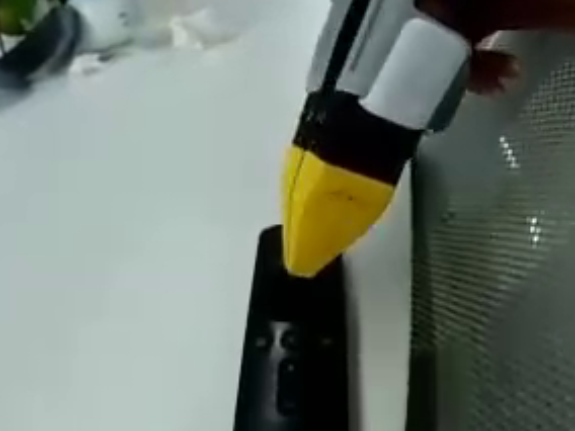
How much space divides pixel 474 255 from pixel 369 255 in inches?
1.97

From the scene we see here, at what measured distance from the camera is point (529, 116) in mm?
178

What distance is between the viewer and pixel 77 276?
194 millimetres

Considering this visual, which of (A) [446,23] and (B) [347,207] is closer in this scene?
(A) [446,23]

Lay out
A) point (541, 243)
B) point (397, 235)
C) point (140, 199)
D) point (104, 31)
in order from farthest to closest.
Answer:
point (104, 31) → point (140, 199) → point (397, 235) → point (541, 243)

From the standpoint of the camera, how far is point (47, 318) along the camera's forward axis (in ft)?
0.566

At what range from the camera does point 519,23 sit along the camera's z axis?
12.3 centimetres

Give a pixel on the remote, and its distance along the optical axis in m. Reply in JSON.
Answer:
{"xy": [288, 419], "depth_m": 0.118}

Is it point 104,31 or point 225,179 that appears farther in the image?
point 104,31

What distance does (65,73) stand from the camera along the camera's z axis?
47.6cm

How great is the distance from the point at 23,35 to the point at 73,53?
0.095 meters

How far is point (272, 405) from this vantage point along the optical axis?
0.123 metres

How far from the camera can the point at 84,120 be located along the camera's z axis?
0.345 metres

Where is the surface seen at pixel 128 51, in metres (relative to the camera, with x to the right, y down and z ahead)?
(-0.210, -0.228, 0.521)

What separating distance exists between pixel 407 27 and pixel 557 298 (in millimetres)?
108

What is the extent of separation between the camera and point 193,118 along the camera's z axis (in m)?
0.326

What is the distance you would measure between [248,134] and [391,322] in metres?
0.180

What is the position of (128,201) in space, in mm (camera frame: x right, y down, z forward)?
(-93, -11, 241)
